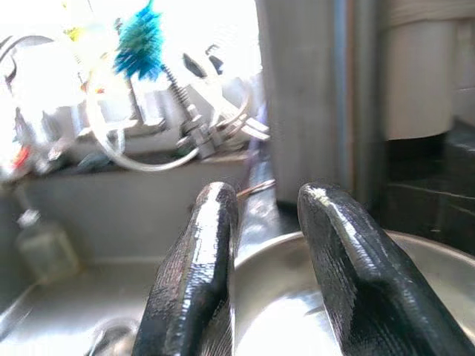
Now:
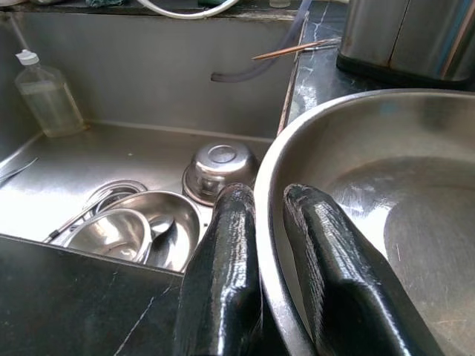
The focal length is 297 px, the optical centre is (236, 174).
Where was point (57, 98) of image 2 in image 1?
[54, 247]
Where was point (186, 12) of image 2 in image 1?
[161, 164]
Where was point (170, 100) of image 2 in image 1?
[155, 233]
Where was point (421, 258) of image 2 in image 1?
out of view
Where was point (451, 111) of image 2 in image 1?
hidden
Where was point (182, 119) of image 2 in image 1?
[169, 248]
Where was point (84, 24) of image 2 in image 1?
[79, 183]
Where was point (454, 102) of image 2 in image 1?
hidden
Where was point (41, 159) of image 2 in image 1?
[35, 309]
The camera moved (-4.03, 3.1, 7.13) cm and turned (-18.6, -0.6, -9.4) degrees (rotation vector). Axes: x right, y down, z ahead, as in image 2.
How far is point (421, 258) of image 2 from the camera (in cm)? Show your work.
In image 1: out of view, so can't triangulate
Depth by eye ≈ 12.9 cm
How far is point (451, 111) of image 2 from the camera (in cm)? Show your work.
In image 1: hidden, so can't triangulate
Depth by eye ≈ 16.7 cm
